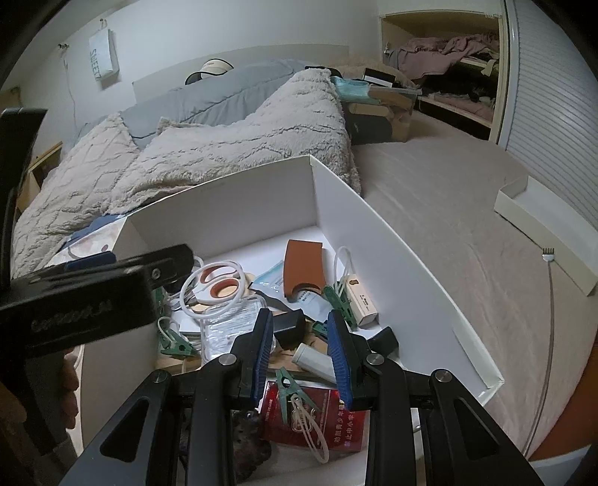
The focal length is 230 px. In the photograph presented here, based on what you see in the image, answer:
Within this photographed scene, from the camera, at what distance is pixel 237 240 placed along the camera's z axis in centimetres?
32.7

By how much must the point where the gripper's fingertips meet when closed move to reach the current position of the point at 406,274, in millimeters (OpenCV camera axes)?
(76, -24, 28)

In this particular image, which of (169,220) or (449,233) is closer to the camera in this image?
(169,220)

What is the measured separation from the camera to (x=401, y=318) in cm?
17.9

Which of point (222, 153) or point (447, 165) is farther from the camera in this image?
point (447, 165)

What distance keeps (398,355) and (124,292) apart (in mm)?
221

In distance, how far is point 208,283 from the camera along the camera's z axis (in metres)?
0.255

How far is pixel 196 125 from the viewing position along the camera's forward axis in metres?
0.653

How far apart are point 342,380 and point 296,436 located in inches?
4.62

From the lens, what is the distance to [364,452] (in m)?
0.134

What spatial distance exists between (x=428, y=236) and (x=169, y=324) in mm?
405

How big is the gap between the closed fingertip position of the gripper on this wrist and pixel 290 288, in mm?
106

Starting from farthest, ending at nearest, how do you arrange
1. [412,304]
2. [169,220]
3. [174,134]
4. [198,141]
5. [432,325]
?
[174,134], [198,141], [169,220], [412,304], [432,325]

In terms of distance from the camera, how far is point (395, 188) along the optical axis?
1.452ft

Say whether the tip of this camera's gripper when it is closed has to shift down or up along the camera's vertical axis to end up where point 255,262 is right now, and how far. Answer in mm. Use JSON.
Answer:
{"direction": "up", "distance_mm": 30}

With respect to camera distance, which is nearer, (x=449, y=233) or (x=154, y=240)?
(x=154, y=240)

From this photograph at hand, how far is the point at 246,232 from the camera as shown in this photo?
32.3 centimetres

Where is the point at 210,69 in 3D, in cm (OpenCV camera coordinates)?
(-36.1, -75.8, 64.4)

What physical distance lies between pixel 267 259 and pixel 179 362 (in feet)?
0.576

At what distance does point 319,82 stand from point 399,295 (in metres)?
0.522

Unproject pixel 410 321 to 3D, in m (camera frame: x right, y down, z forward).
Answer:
(0.087, 0.050, 0.165)

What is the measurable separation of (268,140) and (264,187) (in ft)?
0.572

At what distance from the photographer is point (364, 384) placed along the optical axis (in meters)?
0.070

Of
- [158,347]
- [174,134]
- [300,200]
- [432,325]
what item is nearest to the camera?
[432,325]

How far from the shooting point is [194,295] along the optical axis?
246mm

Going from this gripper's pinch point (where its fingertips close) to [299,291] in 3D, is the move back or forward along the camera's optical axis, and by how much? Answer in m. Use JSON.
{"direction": "forward", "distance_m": 0.109}

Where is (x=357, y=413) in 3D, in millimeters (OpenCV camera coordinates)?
(46, 125, 153)
